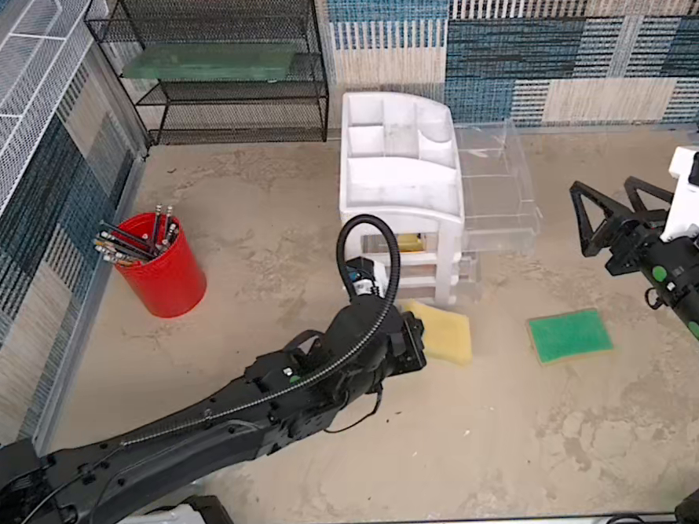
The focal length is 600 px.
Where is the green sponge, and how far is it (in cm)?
(564, 335), 93.0 cm
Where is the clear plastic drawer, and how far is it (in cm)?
(501, 214), 94.0 cm
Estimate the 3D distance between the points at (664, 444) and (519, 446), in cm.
20.6
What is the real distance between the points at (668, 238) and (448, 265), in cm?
36.6
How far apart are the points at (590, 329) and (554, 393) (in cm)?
12.0
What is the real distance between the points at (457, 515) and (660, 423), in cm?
32.3
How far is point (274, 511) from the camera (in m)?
0.797
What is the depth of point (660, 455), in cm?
83.7
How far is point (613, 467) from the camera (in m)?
0.826
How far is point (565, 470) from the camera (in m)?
0.825
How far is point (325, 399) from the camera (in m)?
0.590
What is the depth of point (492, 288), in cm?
101.0
